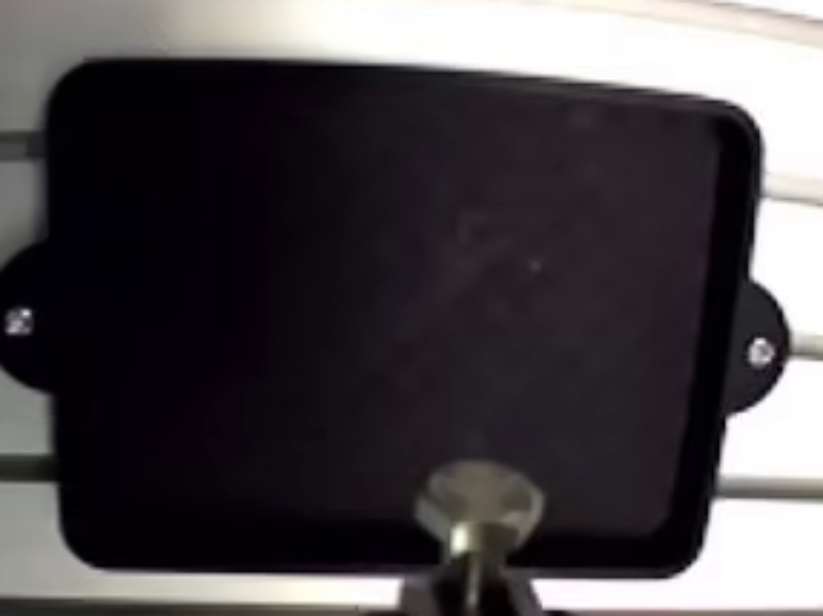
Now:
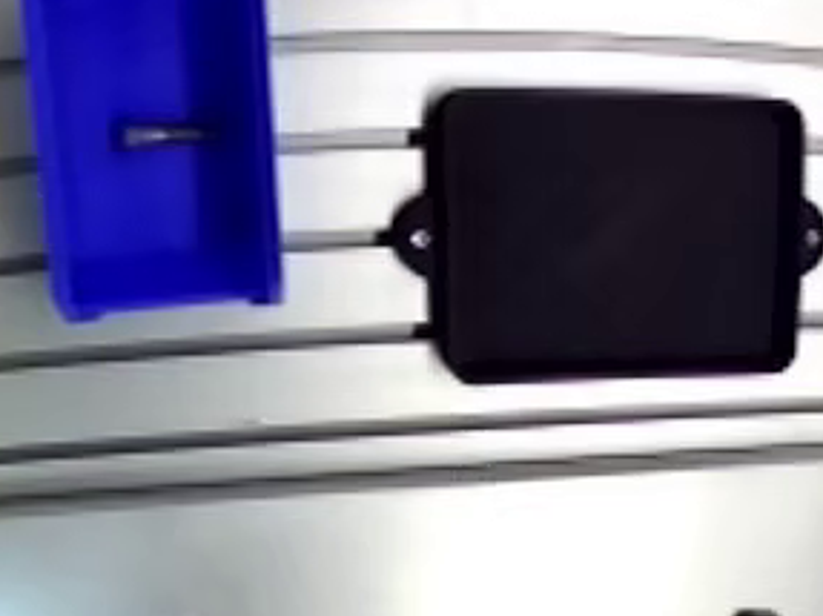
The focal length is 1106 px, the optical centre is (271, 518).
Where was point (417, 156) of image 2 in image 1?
[33, 177]
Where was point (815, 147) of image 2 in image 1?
[783, 192]
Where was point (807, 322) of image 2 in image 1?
[732, 490]
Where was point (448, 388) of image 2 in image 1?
[76, 561]
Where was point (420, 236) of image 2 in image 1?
[20, 316]
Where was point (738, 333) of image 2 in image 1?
[605, 504]
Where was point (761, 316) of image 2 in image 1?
[651, 478]
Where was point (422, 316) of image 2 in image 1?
[43, 446]
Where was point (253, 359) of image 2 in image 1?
out of view
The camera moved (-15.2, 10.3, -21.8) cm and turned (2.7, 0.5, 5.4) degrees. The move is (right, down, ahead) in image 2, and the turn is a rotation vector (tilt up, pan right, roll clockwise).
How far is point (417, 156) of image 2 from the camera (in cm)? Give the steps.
Match in image 1: (33, 177)
Lens distortion: too large to triangulate
Estimated depth ≈ 52.2 cm
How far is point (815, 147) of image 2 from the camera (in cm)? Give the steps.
Match in image 1: (783, 192)
Lens distortion: too large to triangulate
Estimated depth ≈ 53.0 cm
